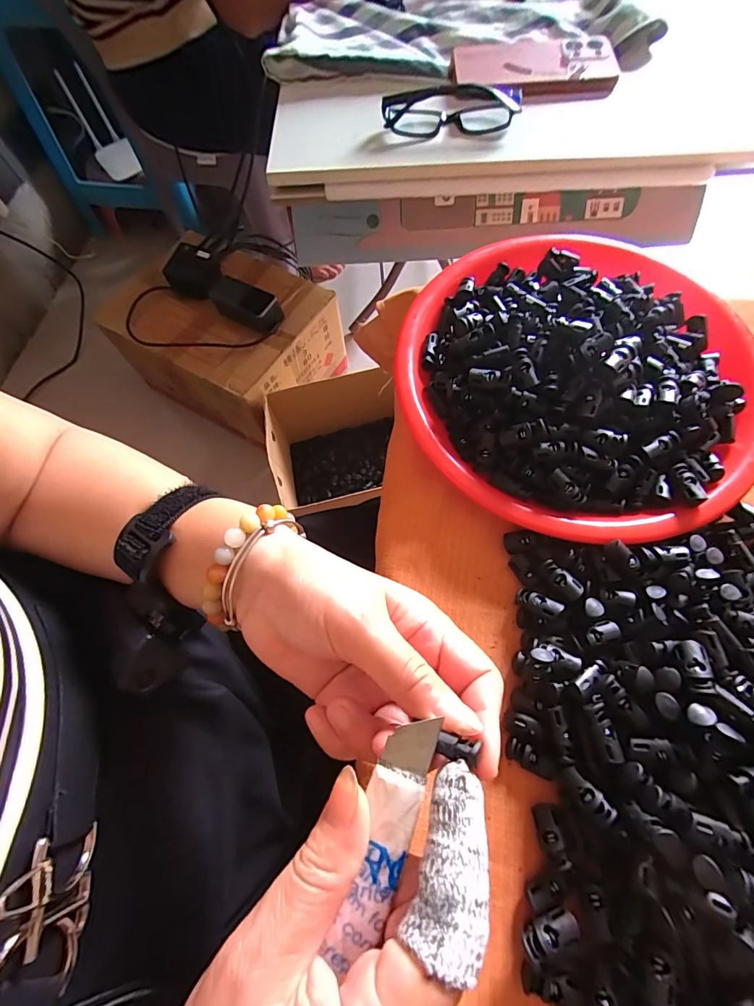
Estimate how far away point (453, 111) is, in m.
0.41
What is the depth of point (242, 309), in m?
0.73
